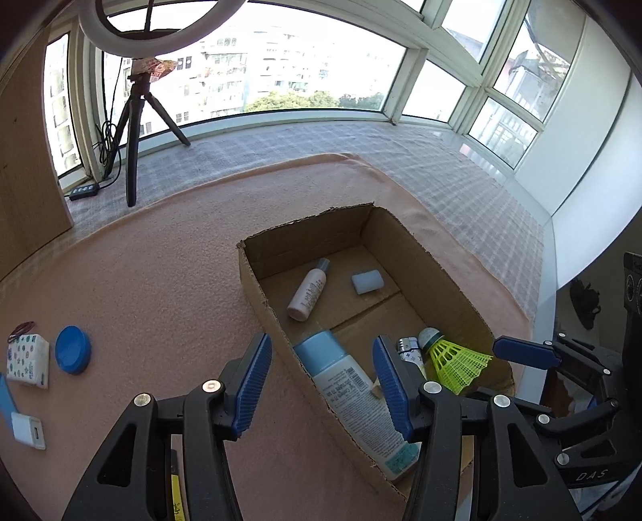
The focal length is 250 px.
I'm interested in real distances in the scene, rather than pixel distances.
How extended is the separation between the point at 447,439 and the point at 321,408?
4.67 inches

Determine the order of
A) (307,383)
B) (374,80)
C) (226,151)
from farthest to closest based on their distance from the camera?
(374,80) > (226,151) > (307,383)

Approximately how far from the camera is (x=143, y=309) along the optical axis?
0.649 feet

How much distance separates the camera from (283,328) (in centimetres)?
22.2

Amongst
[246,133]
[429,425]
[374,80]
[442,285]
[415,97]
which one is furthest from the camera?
[415,97]

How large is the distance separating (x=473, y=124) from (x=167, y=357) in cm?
169.9

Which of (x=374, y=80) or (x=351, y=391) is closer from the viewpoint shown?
(x=351, y=391)

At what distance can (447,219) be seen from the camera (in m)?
0.431

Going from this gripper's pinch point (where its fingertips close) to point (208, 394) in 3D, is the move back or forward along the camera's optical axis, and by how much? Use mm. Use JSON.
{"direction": "back", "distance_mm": 62}

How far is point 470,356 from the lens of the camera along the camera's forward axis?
193mm

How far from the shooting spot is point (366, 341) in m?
0.235

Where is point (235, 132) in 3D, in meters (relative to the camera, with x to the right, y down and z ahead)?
(-0.189, -0.307, 0.448)

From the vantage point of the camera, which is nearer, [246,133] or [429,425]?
[429,425]

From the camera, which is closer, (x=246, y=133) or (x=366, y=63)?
(x=246, y=133)

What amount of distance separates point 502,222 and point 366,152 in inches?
16.17

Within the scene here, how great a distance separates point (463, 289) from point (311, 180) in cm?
29.1

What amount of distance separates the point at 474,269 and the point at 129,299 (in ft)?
1.585

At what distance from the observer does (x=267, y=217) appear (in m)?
0.308

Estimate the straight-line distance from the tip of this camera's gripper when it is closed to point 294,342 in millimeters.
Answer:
94

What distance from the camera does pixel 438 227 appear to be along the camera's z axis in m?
0.395

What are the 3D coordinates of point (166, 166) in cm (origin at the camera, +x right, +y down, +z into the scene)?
(-27.0, -18.5, 33.6)

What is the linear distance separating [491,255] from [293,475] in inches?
19.28

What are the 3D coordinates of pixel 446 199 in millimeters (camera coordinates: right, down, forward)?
(277, -165, 485)

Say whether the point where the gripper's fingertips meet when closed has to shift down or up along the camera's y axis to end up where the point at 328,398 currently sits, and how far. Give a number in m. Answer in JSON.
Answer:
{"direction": "down", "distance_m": 0.060}

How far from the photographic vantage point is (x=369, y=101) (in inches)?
26.78

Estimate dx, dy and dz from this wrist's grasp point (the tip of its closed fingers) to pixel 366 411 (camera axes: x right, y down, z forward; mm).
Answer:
(34, 70, 35)

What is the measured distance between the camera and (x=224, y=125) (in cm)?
43.2
